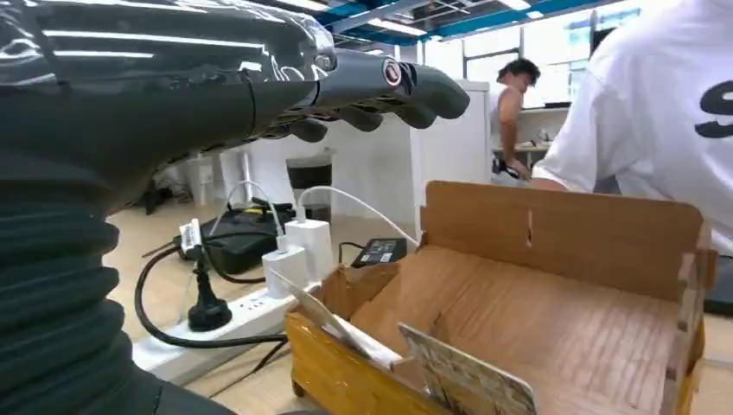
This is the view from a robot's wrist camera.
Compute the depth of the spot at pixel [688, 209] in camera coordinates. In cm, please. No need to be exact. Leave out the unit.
23

